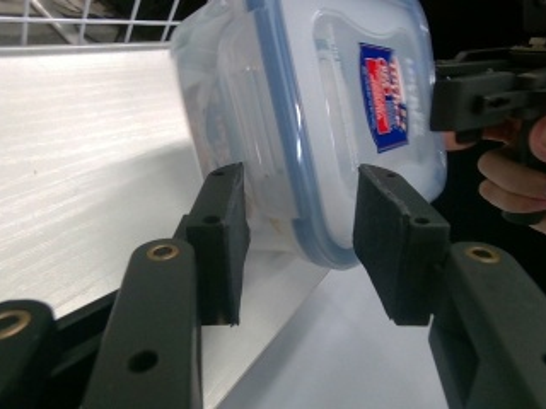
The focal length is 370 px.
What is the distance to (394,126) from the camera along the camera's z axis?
0.533ft

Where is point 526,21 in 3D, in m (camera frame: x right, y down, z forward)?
(0.154, -0.112, 0.222)

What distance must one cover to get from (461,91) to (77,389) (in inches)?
6.65

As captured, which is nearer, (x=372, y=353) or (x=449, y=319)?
(x=449, y=319)

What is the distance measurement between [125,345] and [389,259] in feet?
0.187

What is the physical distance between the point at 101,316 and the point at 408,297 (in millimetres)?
64

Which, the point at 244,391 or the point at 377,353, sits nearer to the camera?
the point at 244,391

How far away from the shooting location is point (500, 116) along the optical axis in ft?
0.564

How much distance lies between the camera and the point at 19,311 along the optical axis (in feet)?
0.194

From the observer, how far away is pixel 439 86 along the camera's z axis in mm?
160

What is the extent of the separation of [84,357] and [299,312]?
13.66 inches

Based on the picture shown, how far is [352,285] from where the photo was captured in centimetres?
46.1

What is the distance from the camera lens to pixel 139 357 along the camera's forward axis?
0.167 ft

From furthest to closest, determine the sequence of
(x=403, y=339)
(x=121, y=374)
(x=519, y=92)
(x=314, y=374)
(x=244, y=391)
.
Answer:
(x=403, y=339) > (x=314, y=374) > (x=244, y=391) > (x=519, y=92) > (x=121, y=374)

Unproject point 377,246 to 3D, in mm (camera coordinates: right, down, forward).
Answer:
(26, 10, 91)

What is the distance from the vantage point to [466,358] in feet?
0.219

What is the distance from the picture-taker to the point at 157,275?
6.6 cm

